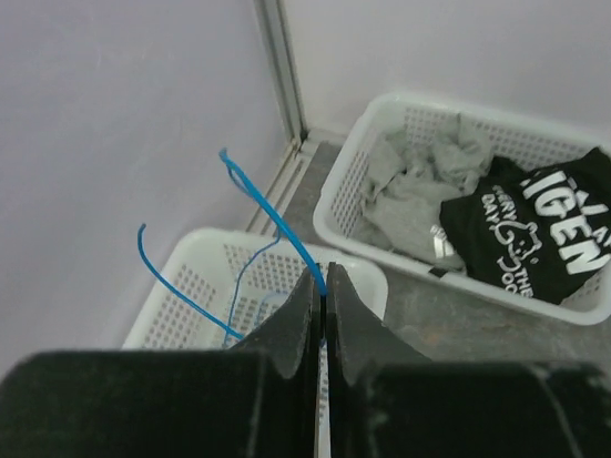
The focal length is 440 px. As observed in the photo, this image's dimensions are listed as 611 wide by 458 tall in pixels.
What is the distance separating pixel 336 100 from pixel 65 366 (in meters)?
0.699

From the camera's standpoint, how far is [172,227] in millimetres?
553

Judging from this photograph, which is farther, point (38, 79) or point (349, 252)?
point (349, 252)

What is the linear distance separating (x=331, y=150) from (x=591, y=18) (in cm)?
41.3

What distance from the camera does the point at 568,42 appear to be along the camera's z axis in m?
0.463

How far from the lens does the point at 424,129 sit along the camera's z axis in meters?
0.623

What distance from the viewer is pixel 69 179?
39.6cm

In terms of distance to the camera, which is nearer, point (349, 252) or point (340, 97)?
point (349, 252)

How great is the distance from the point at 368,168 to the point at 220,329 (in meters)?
0.302

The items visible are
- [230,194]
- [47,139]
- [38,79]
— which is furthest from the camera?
[230,194]

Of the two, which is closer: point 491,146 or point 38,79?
point 38,79

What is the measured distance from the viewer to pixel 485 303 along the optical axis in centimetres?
55.7

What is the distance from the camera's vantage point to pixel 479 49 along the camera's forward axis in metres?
0.515

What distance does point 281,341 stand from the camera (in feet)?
0.277

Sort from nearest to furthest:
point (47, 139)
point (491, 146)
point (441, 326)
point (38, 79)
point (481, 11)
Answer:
point (38, 79) < point (47, 139) < point (481, 11) < point (441, 326) < point (491, 146)

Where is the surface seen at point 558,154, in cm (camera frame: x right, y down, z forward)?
(34.4, -10.1, 56.7)

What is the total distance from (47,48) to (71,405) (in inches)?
15.30

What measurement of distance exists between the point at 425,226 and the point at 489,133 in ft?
0.590

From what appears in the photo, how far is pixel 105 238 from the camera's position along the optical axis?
0.458m

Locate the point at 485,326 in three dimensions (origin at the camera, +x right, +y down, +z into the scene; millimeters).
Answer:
(230, 125, 543)

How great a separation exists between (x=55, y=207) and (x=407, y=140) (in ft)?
1.519

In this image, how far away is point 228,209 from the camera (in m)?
0.668

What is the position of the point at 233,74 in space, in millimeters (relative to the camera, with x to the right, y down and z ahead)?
(-94, -202, 570)
